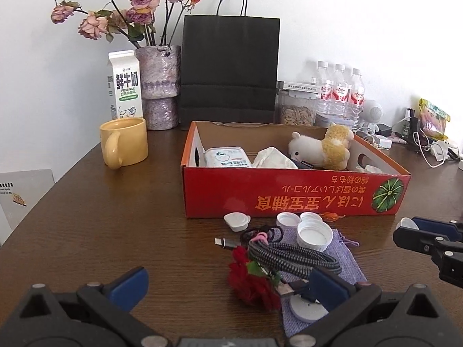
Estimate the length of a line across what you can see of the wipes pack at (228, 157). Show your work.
Physical span ≈ 6.1 cm
Edges: (205, 158), (247, 157)
Span in the image = √((247 - 205)² + (158 - 157)²) = 42 px
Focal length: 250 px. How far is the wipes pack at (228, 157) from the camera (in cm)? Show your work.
Depth = focal length · physical span / span in the image = 250 · 6.1 / 42 = 36.3 cm
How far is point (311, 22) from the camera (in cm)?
59.9
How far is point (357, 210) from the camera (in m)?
0.328
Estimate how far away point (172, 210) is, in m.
0.332
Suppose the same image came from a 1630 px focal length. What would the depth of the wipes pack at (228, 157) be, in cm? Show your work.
Depth = focal length · physical span / span in the image = 1630 · 6.1 / 42 = 236.7 cm
